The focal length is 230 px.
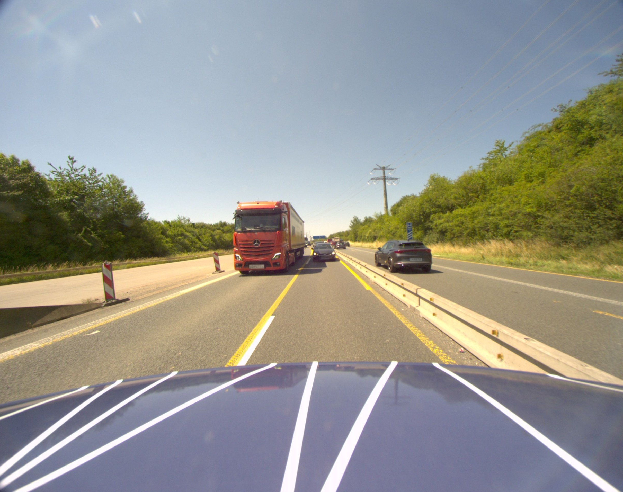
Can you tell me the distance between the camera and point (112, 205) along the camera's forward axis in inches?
1410

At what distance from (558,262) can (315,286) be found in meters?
12.5

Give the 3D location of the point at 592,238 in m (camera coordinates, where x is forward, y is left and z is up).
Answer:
(10.82, -13.32, 0.36)

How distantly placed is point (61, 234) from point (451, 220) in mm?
42987

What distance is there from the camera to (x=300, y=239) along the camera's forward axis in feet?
66.2

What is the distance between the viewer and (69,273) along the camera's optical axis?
888 inches

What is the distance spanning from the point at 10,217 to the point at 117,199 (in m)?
14.4

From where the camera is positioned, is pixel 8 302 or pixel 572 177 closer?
pixel 8 302

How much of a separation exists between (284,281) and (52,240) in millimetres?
33493

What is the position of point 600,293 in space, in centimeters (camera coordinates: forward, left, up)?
(625, -791, -130)

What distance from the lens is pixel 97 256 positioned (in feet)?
102

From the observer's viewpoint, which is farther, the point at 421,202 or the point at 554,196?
the point at 421,202

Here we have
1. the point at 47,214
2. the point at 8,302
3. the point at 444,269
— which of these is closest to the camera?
the point at 444,269

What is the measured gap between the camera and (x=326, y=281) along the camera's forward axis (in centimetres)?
965

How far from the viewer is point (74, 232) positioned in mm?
31285

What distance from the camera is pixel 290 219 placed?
13974 mm

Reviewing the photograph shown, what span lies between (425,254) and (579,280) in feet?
18.3

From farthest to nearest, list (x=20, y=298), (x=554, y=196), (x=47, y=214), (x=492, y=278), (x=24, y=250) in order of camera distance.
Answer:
(x=47, y=214) → (x=24, y=250) → (x=554, y=196) → (x=20, y=298) → (x=492, y=278)

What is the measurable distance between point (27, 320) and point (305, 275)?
8.70 meters

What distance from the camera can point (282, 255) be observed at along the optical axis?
37.2 feet

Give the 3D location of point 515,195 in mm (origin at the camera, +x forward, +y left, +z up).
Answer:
(16787, -14872, 3688)

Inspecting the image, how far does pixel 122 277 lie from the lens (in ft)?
58.6
